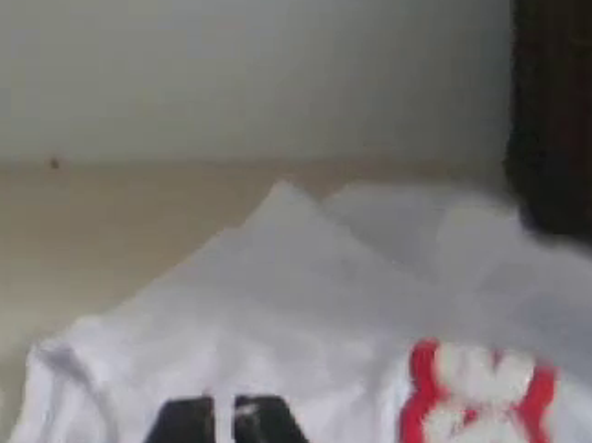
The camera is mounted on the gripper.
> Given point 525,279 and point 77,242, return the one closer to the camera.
In the comparison between point 525,279 and point 77,242, the closer to the camera is point 525,279.
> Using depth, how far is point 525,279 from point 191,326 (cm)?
The distance separating point 525,279 and point 191,326 is roughly 17.9 centimetres.
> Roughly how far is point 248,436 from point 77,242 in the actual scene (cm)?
Measured point to point, point 248,436 and point 77,242 are 48.8 centimetres apart.
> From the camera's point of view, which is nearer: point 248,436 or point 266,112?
Between point 266,112 and point 248,436, the nearer to the camera turns out to be point 248,436.
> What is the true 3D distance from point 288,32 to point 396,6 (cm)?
Point 396,6 lies at a distance from point 288,32 of about 7.3 centimetres.
